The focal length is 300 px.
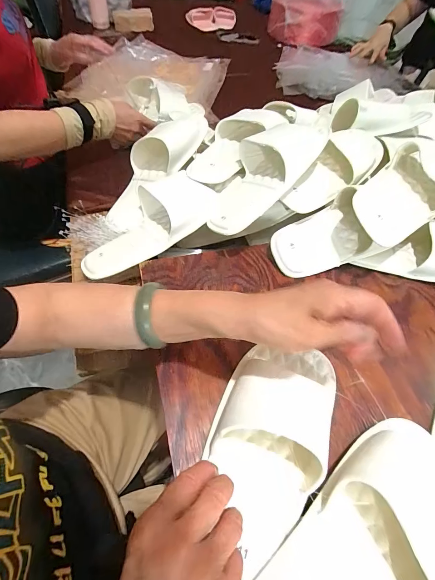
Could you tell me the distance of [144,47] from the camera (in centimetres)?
88.5

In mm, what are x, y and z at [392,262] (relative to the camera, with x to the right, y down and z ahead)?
(264, -42, 456)

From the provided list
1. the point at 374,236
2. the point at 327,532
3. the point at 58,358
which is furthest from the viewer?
the point at 58,358

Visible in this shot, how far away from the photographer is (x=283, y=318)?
236 mm

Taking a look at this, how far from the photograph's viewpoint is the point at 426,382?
0.359 m

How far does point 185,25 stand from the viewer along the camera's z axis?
130.8 cm

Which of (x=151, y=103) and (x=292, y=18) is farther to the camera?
(x=292, y=18)

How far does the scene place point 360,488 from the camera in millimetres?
270

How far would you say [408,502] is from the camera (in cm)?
24.0

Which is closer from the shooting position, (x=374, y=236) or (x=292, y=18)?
(x=374, y=236)

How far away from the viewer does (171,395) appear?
322 mm

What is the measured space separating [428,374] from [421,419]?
62mm

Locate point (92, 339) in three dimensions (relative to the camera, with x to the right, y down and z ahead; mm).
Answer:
(-128, 51, 303)

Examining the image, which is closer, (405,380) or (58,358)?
(405,380)

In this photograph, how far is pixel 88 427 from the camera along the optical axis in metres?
0.438

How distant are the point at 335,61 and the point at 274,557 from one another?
148.8 centimetres

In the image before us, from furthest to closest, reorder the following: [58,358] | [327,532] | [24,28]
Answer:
[58,358] > [24,28] > [327,532]

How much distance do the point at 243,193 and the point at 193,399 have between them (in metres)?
0.294

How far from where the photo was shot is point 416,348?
0.387m

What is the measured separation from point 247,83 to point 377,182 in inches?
32.61

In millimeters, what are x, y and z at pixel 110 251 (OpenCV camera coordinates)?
(-163, -58, 444)

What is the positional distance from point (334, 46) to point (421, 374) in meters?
1.525

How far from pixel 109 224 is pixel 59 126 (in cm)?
20.7
